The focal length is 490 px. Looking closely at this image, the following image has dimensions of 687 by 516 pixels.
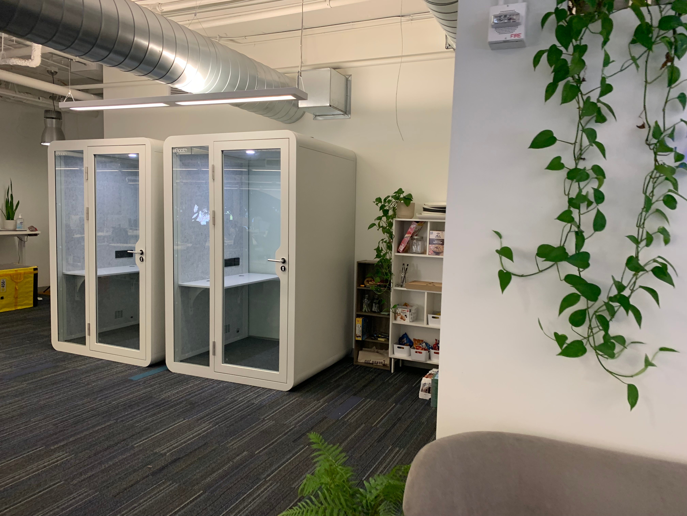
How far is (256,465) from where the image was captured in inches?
113

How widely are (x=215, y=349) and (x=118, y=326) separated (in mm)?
1205

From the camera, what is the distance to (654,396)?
151cm

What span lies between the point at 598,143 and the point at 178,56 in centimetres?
316

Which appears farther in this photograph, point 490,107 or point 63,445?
point 63,445

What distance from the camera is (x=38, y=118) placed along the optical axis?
8148mm

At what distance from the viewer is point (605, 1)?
139cm

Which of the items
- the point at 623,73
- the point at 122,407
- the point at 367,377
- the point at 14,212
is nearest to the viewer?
the point at 623,73

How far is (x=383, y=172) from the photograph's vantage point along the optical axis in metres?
4.92

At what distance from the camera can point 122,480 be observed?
8.75 feet

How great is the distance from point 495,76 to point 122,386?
3.76 metres

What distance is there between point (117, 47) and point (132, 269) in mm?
2157

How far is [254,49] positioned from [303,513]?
497cm

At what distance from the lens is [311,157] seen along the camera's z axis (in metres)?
4.13

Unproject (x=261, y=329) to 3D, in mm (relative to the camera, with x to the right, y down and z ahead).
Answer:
(-712, 619, 4262)

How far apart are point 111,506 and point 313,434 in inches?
52.9

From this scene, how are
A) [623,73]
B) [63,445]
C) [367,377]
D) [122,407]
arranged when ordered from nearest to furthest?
1. [623,73]
2. [63,445]
3. [122,407]
4. [367,377]

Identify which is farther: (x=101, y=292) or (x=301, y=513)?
(x=101, y=292)

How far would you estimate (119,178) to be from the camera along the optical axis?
4668 millimetres

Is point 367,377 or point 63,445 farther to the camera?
point 367,377

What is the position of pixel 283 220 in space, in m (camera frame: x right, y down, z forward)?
(-0.49, -0.30, 4.00)

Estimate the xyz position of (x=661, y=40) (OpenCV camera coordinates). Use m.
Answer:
(0.89, -0.61, 1.38)

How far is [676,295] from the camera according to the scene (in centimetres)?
147
